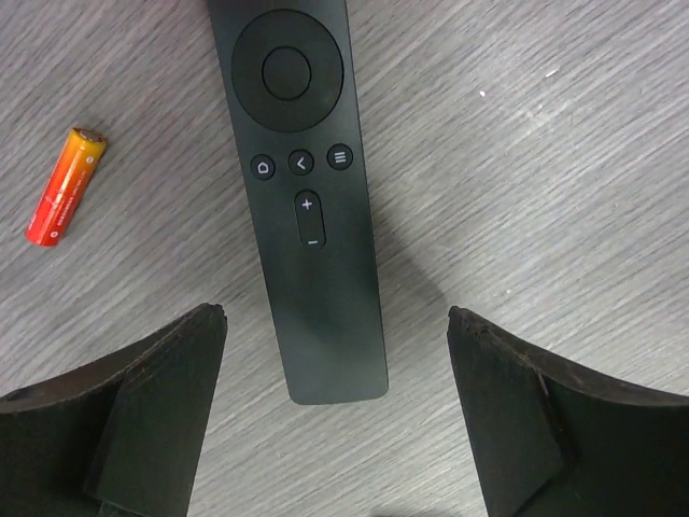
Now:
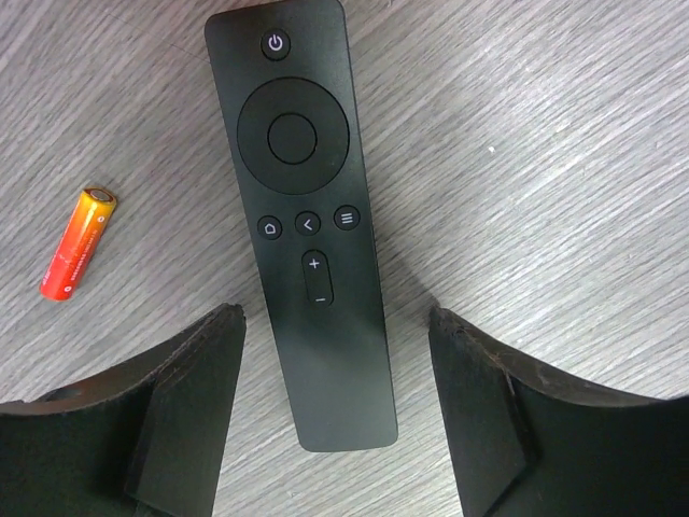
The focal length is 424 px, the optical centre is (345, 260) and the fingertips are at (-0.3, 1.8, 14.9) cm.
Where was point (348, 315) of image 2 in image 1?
[340, 260]
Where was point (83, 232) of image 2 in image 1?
[71, 172]
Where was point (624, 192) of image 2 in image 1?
[611, 139]
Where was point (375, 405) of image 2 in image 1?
[365, 358]
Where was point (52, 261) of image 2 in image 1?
[38, 203]
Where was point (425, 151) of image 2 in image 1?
[418, 94]
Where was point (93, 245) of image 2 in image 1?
[81, 188]
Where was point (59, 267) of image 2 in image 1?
[46, 210]
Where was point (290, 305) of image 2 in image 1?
[282, 249]
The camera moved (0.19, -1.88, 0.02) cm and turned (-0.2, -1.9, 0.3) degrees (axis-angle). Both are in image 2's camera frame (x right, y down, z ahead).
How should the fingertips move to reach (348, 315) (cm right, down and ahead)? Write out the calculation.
Match in image 1: (340, 260)
Lens distortion: small
Without the rotation = (340, 260) rotated by (0.2, 1.9, -0.3) degrees = (354, 259)
Shift in y = 259 - 315 = -56 px
Pixels from centre = 259 - 260 = -1 px
Depth = (focal length * move down - pixels from centre * move ahead) / shift = (424 * (-1.88) - (-1) * 0.02) / (-56) = (-797.12 - (-0.02)) / (-56) = -797.1 / (-56) = 14.2 cm
Right of the camera = (x - centre x) * depth / focal length = (348 - 345) * 14.2 / 424 = 0.1 cm
Down from the camera = (y - centre y) * depth / focal length = (315 - 260) * 14.2 / 424 = 1.8 cm
From the fingertips = (right, down, depth) - fingertips = (0.1, 1.8, 14.2) - (-0.3, 1.8, 14.9) = (0.4, 0.0, -0.7) cm
Is that point where the fingertips would close? yes
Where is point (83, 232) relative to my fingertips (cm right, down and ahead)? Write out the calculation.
Match in image 1: (71, 172)
Lens distortion: small
Without the rotation = (71, 172) rotated by (0.2, 1.9, -0.3) degrees = (90, 174)
Shift in y = 174 - 232 = -58 px
Pixels from centre = 174 - 260 = -86 px
Depth = (focal length * move down - pixels from centre * move ahead) / shift = (424 * (-1.88) - (-86) * 0.02) / (-58) = (-797.12 - (-1.72)) / (-58) = -795.4 / (-58) = 13.7 cm
Right of the camera = (x - centre x) * depth / focal length = (83 - 345) * 13.7 / 424 = -8.5 cm
Down from the camera = (y - centre y) * depth / focal length = (232 - 260) * 13.7 / 424 = -0.9 cm
From the fingertips = (right, down, depth) - fingertips = (-8.5, -0.9, 13.7) - (-0.3, 1.8, 14.9) = (-8.2, -2.7, -1.2) cm
Is that point where the fingertips would close? no
